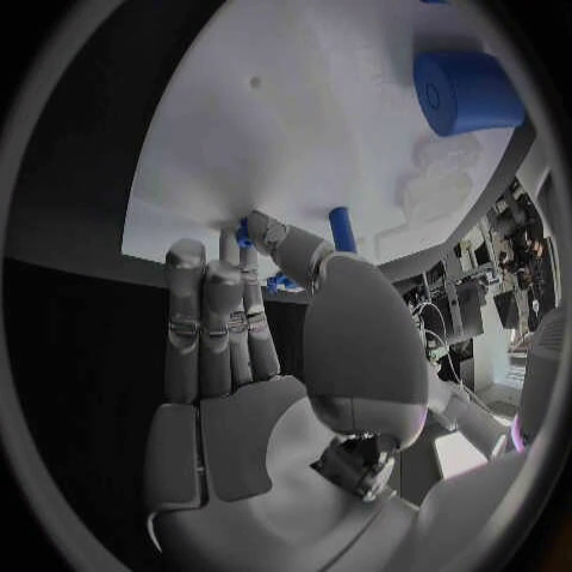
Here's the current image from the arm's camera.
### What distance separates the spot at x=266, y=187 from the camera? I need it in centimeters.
9.9 centimeters

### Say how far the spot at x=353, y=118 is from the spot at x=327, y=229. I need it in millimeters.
102 millimeters

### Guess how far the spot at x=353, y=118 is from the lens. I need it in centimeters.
6.2 centimeters

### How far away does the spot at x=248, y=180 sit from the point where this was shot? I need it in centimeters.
9.0 centimeters

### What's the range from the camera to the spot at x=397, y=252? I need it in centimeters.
25.3 centimeters

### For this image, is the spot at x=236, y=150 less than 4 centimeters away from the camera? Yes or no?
no

